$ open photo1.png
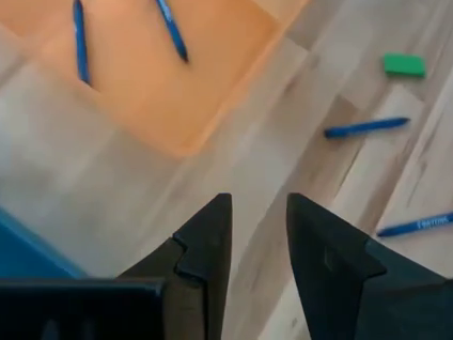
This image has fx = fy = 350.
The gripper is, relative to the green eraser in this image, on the left.
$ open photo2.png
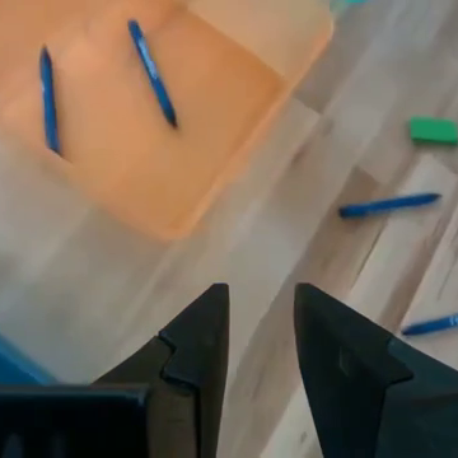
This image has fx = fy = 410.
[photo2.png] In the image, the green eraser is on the right.
